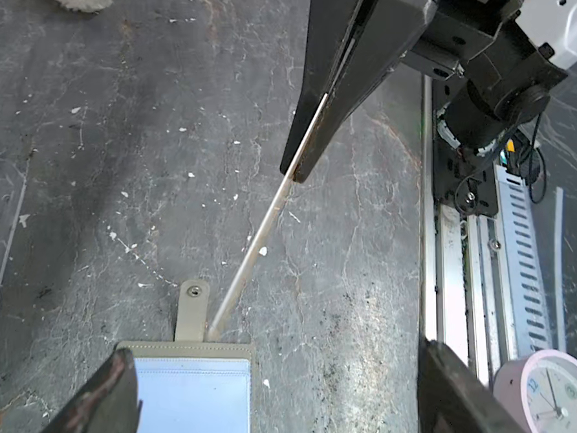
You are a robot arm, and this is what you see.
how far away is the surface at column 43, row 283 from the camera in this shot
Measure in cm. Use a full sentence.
Measured from the camera, the surface at column 43, row 283 is 35.3 cm away.

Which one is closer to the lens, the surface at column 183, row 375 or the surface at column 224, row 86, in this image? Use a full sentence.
In the comparison between the surface at column 183, row 375 and the surface at column 224, row 86, the closer to the camera is the surface at column 183, row 375.

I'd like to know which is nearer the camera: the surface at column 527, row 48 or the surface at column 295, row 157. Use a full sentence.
In the comparison between the surface at column 527, row 48 and the surface at column 295, row 157, the closer to the camera is the surface at column 295, row 157.

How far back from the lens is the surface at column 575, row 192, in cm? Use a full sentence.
The surface at column 575, row 192 is at a depth of 52.8 cm.

